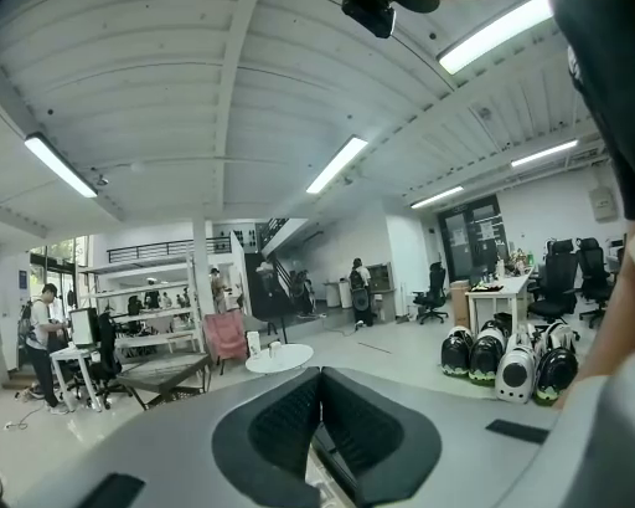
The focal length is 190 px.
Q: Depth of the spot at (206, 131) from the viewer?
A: 1704 mm
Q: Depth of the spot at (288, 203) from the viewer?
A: 3910 mm
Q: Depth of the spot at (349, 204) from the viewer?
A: 4463 mm
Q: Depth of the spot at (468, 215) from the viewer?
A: 4404 mm
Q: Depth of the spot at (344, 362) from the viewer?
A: 2327 mm
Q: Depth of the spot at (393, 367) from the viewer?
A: 1966 mm
